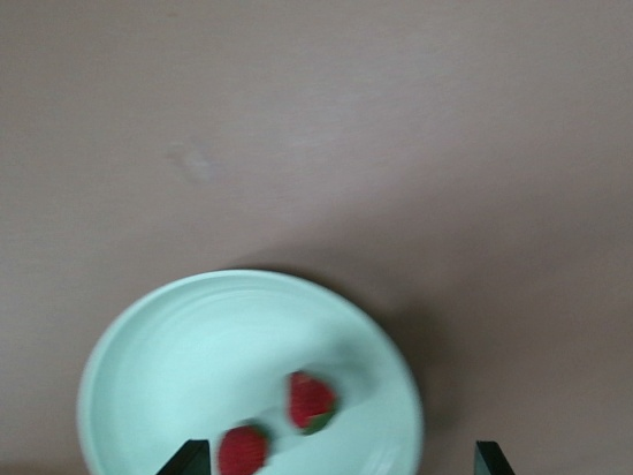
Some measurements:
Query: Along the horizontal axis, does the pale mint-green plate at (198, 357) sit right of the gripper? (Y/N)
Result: N
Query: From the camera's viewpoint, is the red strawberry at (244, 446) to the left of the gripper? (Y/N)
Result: Y
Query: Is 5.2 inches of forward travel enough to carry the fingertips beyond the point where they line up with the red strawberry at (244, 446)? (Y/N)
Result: Y
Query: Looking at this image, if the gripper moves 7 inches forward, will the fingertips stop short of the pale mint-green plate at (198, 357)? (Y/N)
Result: N
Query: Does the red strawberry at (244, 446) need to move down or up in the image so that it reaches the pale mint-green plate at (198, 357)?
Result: up
